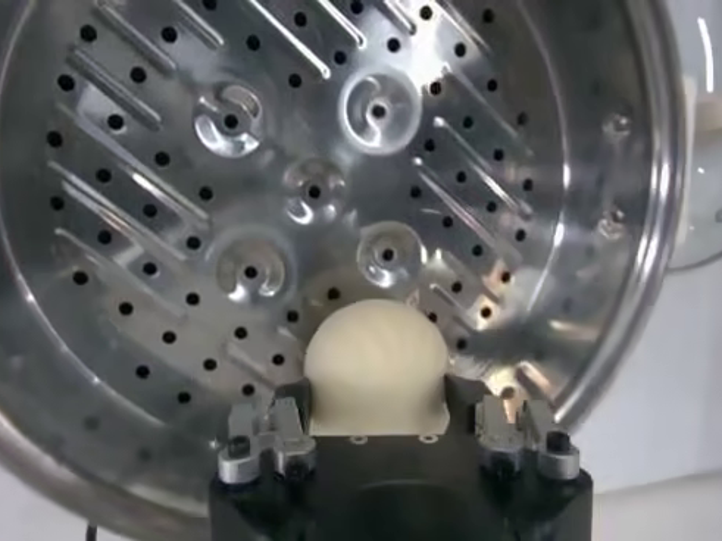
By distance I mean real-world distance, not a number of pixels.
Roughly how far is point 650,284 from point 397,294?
11.9 cm

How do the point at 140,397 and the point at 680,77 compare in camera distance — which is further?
the point at 140,397

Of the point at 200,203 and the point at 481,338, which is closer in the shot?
the point at 200,203

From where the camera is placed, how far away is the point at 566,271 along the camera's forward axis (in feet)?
0.865

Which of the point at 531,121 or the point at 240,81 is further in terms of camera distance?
the point at 531,121

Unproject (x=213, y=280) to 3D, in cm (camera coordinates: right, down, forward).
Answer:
(-7.3, 0.5, 24.0)

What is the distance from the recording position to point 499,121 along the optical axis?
0.258 meters

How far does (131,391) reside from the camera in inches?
9.39

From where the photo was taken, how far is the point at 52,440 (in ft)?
0.571

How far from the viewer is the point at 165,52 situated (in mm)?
217

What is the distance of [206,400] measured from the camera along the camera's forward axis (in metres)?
0.252

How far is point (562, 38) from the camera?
0.234 m

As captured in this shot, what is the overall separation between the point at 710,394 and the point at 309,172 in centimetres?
52.6

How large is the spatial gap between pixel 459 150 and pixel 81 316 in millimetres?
206

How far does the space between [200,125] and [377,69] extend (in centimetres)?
8.9

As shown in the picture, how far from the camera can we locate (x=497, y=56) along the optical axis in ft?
0.820

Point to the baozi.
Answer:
(375, 365)

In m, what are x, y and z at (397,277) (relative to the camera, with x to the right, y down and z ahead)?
(0.020, 0.004, 0.259)
